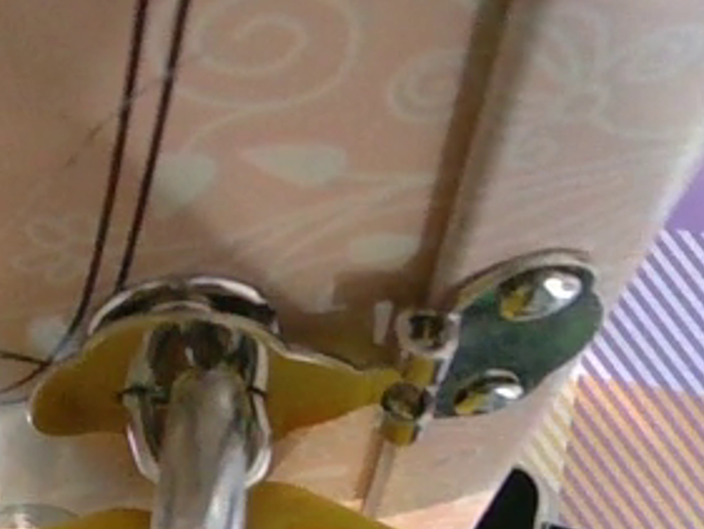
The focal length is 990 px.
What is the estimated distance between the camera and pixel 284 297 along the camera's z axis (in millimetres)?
72

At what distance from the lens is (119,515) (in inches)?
3.28

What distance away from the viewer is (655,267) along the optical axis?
1.900ft

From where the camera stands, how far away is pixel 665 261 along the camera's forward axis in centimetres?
57.8

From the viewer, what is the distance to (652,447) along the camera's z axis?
0.586 meters

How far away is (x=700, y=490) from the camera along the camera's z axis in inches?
23.13

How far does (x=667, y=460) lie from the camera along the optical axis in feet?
1.924

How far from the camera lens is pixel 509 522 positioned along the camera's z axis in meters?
0.218
